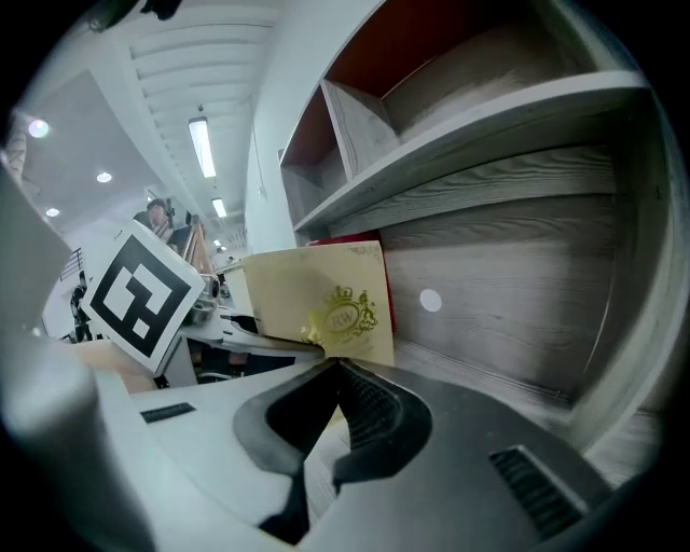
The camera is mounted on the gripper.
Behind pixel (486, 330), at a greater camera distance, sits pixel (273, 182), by 0.737 m.
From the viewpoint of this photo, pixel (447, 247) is 0.249 m away.
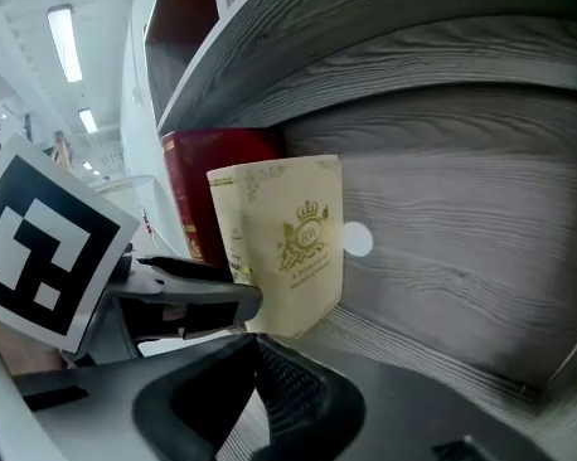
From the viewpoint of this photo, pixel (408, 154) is 0.171 m away.
